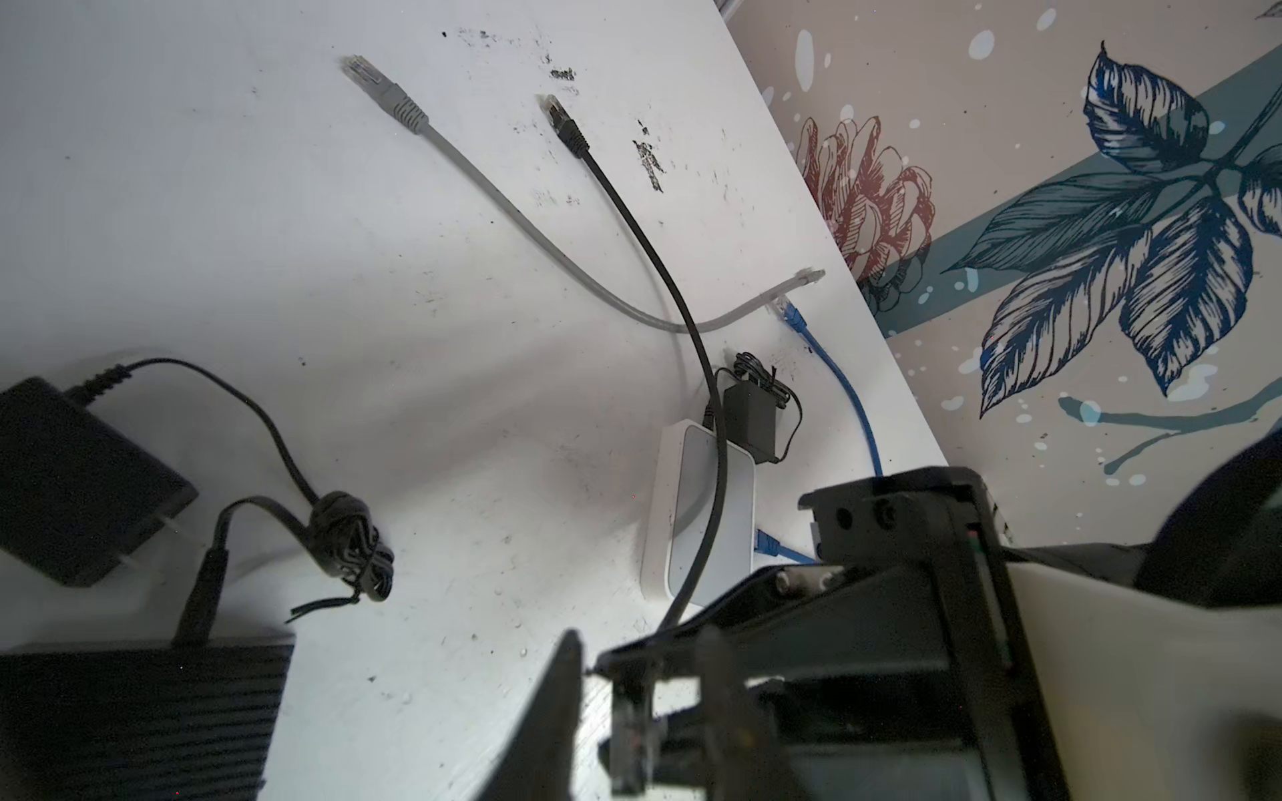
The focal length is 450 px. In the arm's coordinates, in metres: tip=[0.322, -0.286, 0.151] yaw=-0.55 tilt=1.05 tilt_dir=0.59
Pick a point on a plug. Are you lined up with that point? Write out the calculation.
Plug: at (632, 735)
Where the gripper would land if it went straight down: (447, 637)
Gap right in the picture ≈ 0.002 m
Gap up in the picture ≈ -0.014 m
Picture right, in the arm's axes = (cos(yaw), sin(yaw)) = (cos(-0.55), sin(-0.55)) = (0.853, -0.523)
Picture up, in the arm's axes = (-sin(yaw), cos(yaw)) = (0.523, 0.853)
Move = gap right · picture right + gap up · picture up = 0.002 · (0.853, -0.523) + (-0.014) · (0.523, 0.853) = (-0.006, -0.013) m
Target = tip + move = (0.322, -0.286) + (-0.006, -0.013) = (0.316, -0.299) m
Distance to move = √((-0.006)² + (-0.013)²) = 0.014 m
Lined up (within 0.02 m)? 0.014 < 0.02, so yes
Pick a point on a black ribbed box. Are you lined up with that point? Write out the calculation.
Black ribbed box: at (138, 721)
Where the gripper would land if it went straight down: (447, 637)
Gap right in the picture ≈ -0.086 m
Gap up in the picture ≈ -0.016 m
Picture right, in the arm's axes = (cos(yaw), sin(yaw)) = (cos(-0.55), sin(-0.55)) = (0.853, -0.523)
Picture up, in the arm's axes = (-sin(yaw), cos(yaw)) = (0.523, 0.853)
Move = gap right · picture right + gap up · picture up = -0.086 · (0.853, -0.523) + (-0.016) · (0.523, 0.853) = (-0.082, 0.031) m
Target = tip + move = (0.322, -0.286) + (-0.082, 0.031) = (0.240, -0.255) m
Distance to move = √((-0.082)² + 0.031²) = 0.088 m
Lined up (within 0.02 m)? 0.088 ≥ 0.02, so no
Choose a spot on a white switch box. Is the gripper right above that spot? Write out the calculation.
White switch box: at (693, 512)
Where the gripper would land if it went straight down: (447, 637)
Gap right in the picture ≈ 0.125 m
Gap up in the picture ≈ 0.059 m
Picture right, in the arm's axes = (cos(yaw), sin(yaw)) = (cos(-0.55), sin(-0.55)) = (0.853, -0.523)
Picture up, in the arm's axes = (-sin(yaw), cos(yaw)) = (0.523, 0.853)
Move = gap right · picture right + gap up · picture up = 0.125 · (0.853, -0.523) + 0.059 · (0.523, 0.853) = (0.137, -0.015) m
Target = tip + move = (0.322, -0.286) + (0.137, -0.015) = (0.459, -0.301) m
Distance to move = √(0.137² + (-0.015)²) = 0.138 m
Lined up (within 0.02 m)? 0.138 ≥ 0.02, so no
